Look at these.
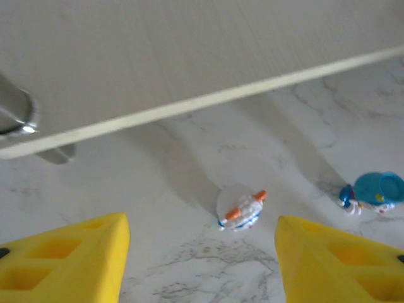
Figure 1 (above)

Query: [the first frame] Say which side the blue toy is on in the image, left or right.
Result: right
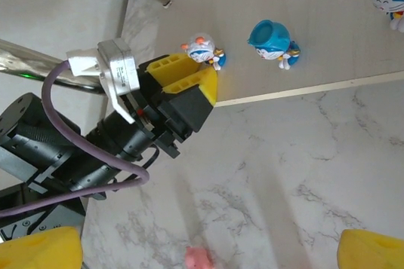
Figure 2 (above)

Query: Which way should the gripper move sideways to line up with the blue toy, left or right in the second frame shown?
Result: right
